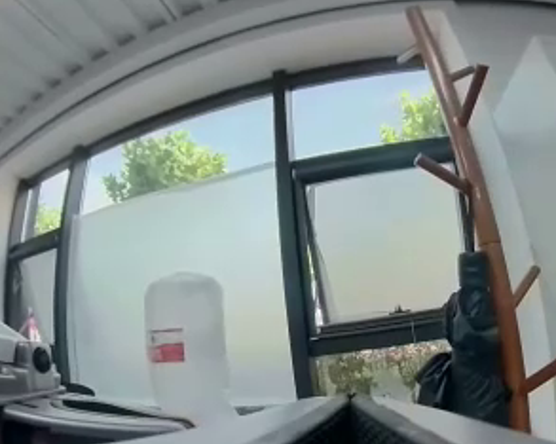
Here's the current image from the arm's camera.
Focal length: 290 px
I'd like to know the distance between the umbrella at pixel (473, 342) and the spot at pixel (462, 249). 1.19m
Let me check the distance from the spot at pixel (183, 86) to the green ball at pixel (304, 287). not in the image
